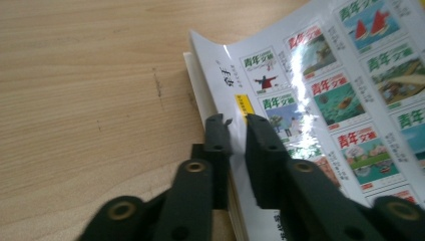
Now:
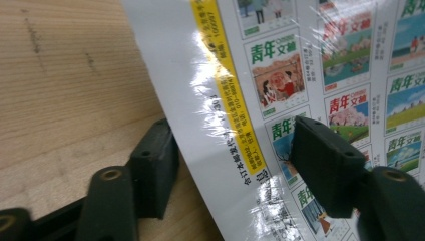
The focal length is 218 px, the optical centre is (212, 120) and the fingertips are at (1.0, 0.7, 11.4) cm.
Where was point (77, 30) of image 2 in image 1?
[183, 77]
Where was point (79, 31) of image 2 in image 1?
[185, 78]
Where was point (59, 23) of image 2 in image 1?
[173, 74]
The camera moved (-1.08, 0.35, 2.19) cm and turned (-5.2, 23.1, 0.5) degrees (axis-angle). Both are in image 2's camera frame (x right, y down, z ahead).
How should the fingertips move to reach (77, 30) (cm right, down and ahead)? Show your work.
In image 1: (183, 77)
Lens distortion: small
With the camera's turn undone = (183, 77) rotated by (5.2, -23.1, -0.5) degrees = (80, 48)
Shift in y = 48 - 30 = 18 px
Pixels from centre = 48 - 120 = -72 px
Depth = (focal length * move down - pixels from centre * move ahead) / shift = (218 * 0.35 - (-72) * 2.19) / 18 = (76.3 - (-157.68)) / 18 = 233.98 / 18 = 13.0 cm
Right of the camera = (x - centre x) * depth / focal length = (77 - 212) * 13.0 / 218 = -8.1 cm
Down from the camera = (y - centre y) * depth / focal length = (30 - 120) * 13.0 / 218 = -5.4 cm
Offset = (right, down, depth) - fingertips = (-8.1, -5.4, 13.0) - (1.0, 0.7, 11.4) = (-9.1, -6.1, 1.6) cm
Between the fingers? no
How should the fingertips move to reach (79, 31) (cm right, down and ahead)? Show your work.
In image 1: (185, 78)
Lens distortion: small
With the camera's turn undone = (185, 78) rotated by (5.2, -23.1, -0.5) degrees = (83, 49)
Shift in y = 49 - 31 = 18 px
Pixels from centre = 49 - 120 = -71 px
Depth = (focal length * move down - pixels from centre * move ahead) / shift = (218 * 0.35 - (-71) * 2.19) / 18 = (76.3 - (-155.49)) / 18 = 231.79 / 18 = 12.9 cm
Right of the camera = (x - centre x) * depth / focal length = (79 - 212) * 12.9 / 218 = -7.9 cm
Down from the camera = (y - centre y) * depth / focal length = (31 - 120) * 12.9 / 218 = -5.3 cm
Offset = (right, down, depth) - fingertips = (-7.9, -5.3, 12.9) - (1.0, 0.7, 11.4) = (-8.9, -6.0, 1.5) cm
Between the fingers? no
